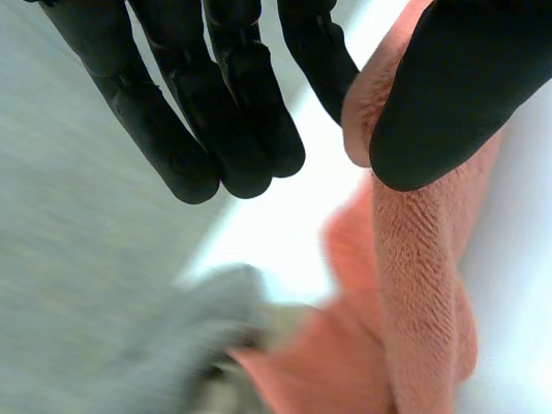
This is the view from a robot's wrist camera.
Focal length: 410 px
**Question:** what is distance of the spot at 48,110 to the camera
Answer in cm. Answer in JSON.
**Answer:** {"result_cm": 57.4}

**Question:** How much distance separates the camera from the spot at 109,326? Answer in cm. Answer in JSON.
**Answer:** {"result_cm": 64.8}

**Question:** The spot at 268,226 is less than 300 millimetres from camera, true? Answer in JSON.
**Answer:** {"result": false}

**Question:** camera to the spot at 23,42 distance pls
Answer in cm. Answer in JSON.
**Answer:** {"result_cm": 55.2}

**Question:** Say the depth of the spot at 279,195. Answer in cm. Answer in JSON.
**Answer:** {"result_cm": 61.8}

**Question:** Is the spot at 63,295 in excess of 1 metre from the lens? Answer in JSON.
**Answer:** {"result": false}

